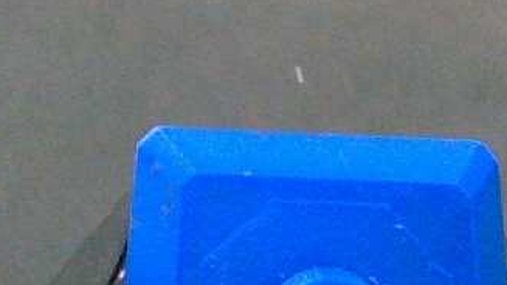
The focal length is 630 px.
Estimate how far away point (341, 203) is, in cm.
7.1
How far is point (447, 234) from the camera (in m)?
0.07
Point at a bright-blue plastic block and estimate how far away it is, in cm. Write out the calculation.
Location: (313, 273)
Edges: (127, 270), (506, 270)
Size in pixels = 506 - 127 = 379 px
Physical size ≈ 4.3 cm
Depth = focal length * physical size / size in pixels = 630 * 4.3 / 379 = 7.1 cm
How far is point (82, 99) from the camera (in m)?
0.45
